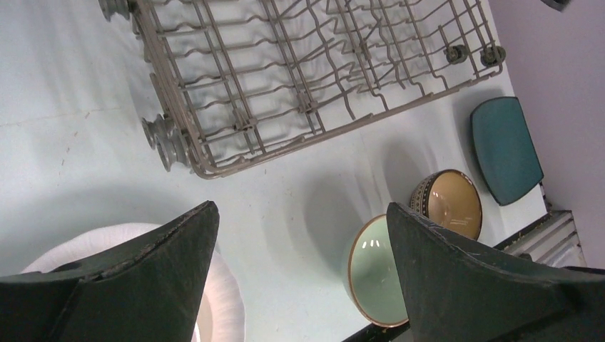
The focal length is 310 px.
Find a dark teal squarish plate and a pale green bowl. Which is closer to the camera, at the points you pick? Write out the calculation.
Dark teal squarish plate: pixel (505, 151), depth ≈ 55.3 cm
Pale green bowl: pixel (372, 278), depth ≈ 37.6 cm
Compare the depths: 37.6 < 55.3
Closer: pale green bowl
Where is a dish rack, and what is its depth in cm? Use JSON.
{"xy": [280, 73], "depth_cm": 37.4}
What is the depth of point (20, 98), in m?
0.254
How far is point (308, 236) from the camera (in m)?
0.363
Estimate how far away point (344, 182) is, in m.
0.398
